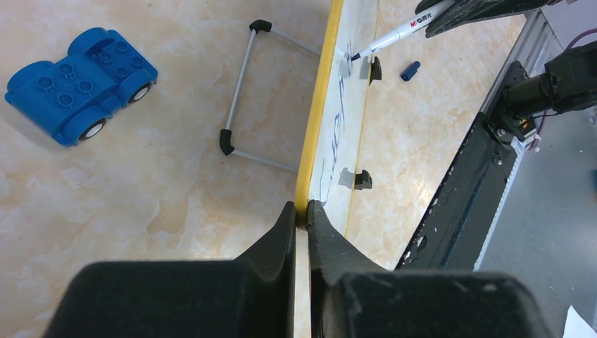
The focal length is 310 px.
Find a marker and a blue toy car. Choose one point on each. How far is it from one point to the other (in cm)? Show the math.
Marker: pixel (426, 17), depth ≈ 20.5 cm
Blue toy car: pixel (69, 93), depth ≈ 21.7 cm
Difference across the image ≈ 25.7 cm
Depth difference = 21.7 - 20.5 = 1.2 cm
Distance = √(difference across the image² + depth difference²) = √(25.7² + 1.2²) = 25.7 cm
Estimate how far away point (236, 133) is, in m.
0.309
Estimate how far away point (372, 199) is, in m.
0.384
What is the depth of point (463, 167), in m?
0.477
